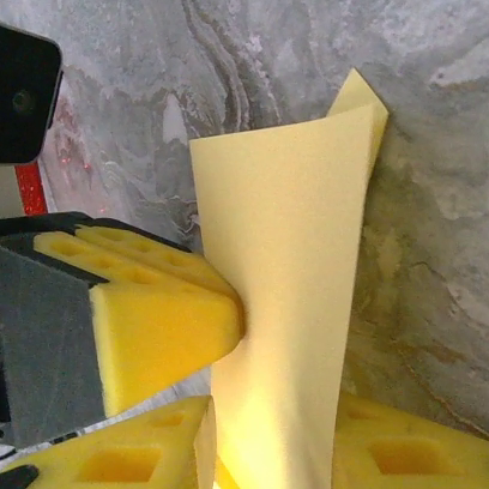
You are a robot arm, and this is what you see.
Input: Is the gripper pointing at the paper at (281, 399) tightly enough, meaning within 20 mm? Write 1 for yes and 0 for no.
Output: 1
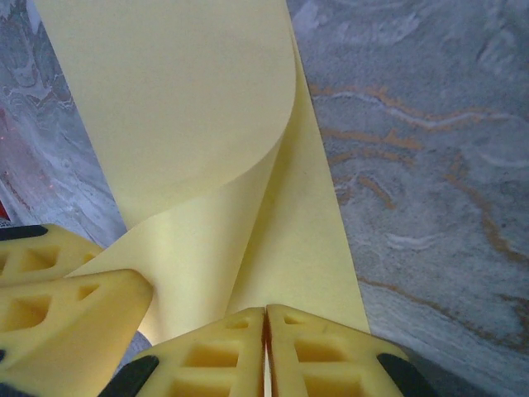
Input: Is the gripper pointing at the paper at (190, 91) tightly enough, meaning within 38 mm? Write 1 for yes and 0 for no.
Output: 0
